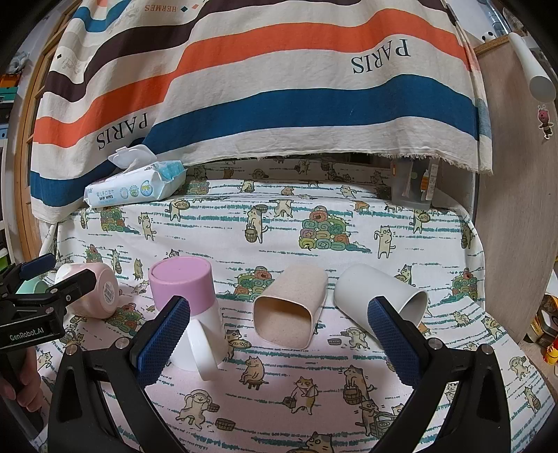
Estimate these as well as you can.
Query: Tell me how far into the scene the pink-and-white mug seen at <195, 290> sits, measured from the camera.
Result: About 17 centimeters.
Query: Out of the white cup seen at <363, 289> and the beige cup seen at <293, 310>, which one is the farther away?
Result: The beige cup.
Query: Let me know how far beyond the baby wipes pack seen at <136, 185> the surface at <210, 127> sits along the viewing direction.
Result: About 5 centimeters.
